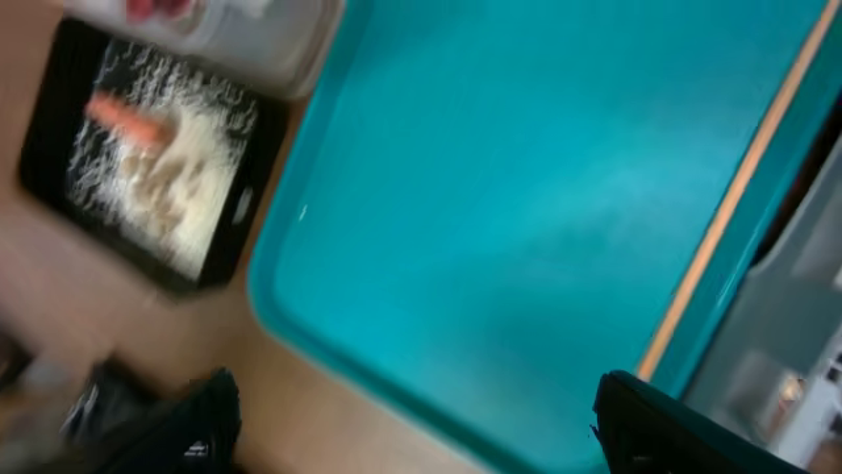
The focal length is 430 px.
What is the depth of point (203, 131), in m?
0.380
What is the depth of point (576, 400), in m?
0.267
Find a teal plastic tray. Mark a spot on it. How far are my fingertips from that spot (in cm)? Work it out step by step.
Where the fingertips would meet: pixel (416, 392), depth ≈ 9.5 cm
Teal plastic tray: pixel (528, 132), depth ≈ 28.2 cm
Forward = object depth - fingertip depth = 28.2 - 9.5 = 18.7 cm
Right of the fingertips ≈ 7.4 cm
Down from the fingertips ≈ -10.3 cm
Straight-line distance = sqrt(forward^2 + right^2 + down^2) = sqrt(18.7^2 + 7.4^2 + (-10.3)^2) = 22.6 cm
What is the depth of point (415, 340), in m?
0.308
